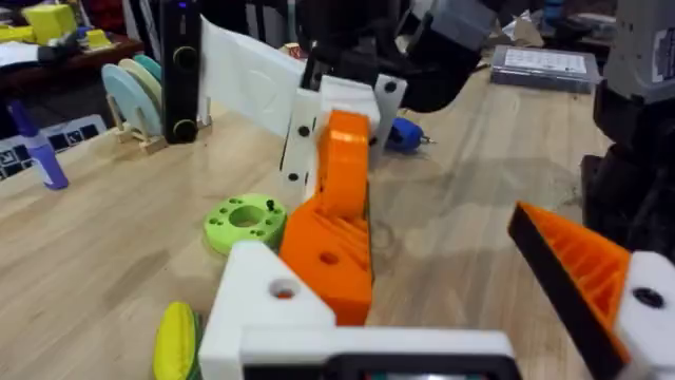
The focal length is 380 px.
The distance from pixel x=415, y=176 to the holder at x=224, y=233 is 260 mm.
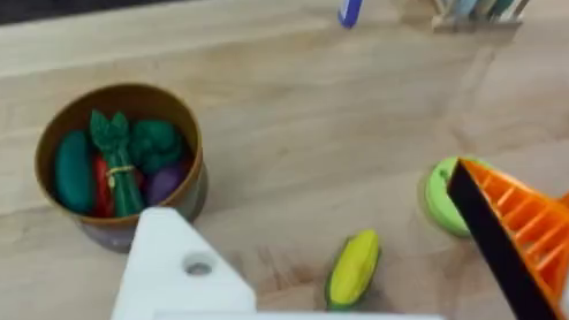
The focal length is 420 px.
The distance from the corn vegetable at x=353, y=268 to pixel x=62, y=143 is 299 mm.
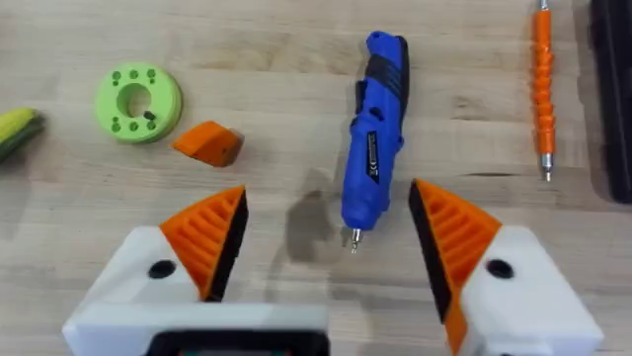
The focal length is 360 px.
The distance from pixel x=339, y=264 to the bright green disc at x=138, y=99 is 289 mm.
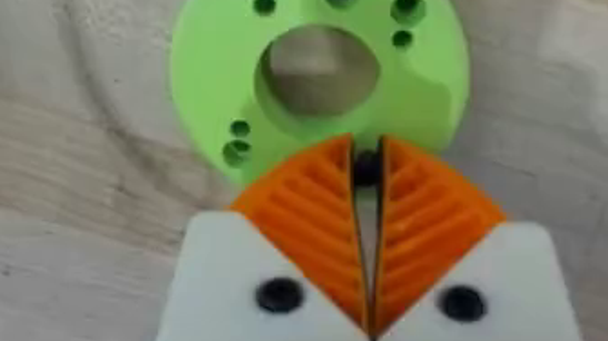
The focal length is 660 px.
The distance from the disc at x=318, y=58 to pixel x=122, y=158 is 78 mm.
